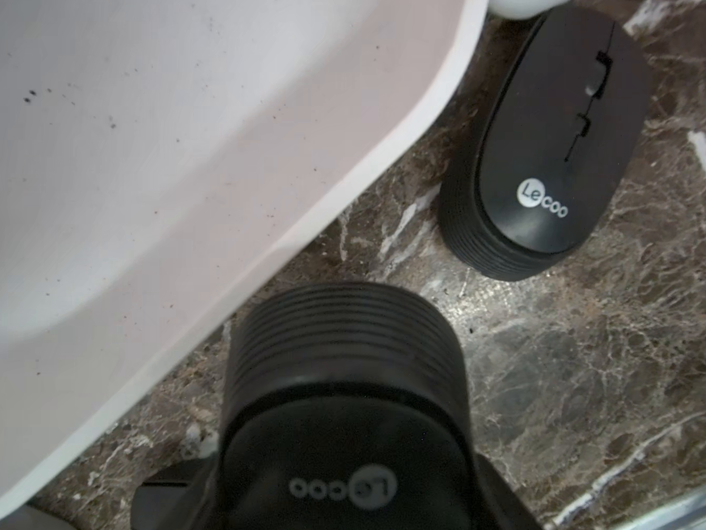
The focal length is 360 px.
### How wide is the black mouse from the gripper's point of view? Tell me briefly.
5.4 centimetres

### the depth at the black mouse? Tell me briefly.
Approximately 12.4 centimetres.

